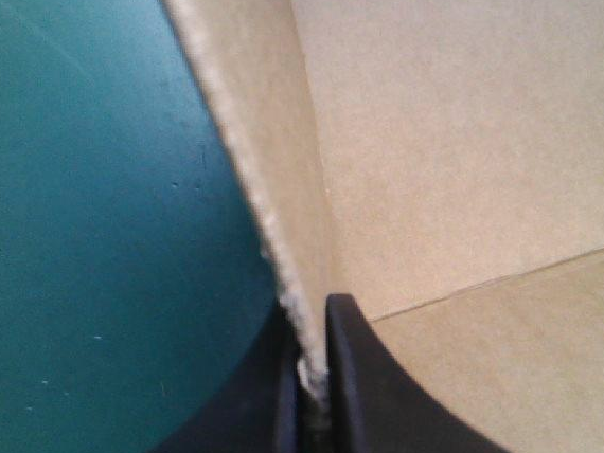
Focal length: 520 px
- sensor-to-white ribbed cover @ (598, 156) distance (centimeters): not found
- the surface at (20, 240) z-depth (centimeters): 23.5
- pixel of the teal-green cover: (83, 234)
